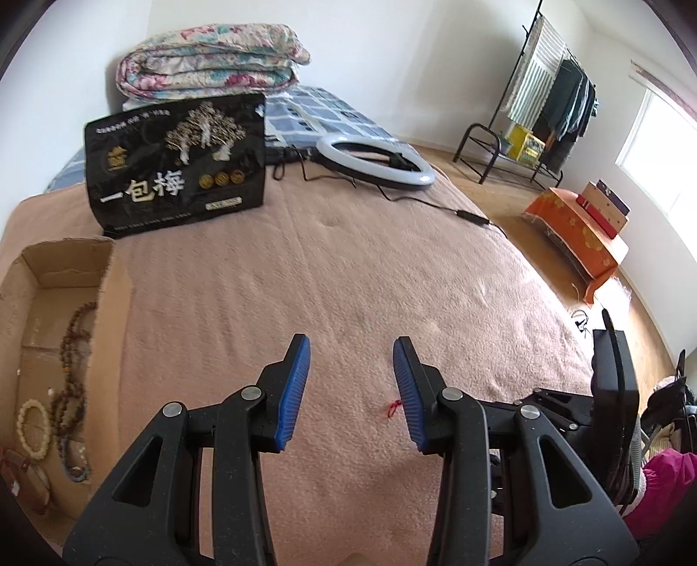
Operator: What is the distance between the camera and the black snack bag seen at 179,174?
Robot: 25.4 cm
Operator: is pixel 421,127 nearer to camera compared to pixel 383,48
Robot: no
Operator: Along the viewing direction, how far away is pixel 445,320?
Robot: 28.7 cm
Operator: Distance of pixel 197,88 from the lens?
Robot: 67.9 cm
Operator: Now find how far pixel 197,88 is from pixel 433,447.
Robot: 111.2 cm
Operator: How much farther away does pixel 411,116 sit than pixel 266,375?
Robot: 155.7 cm
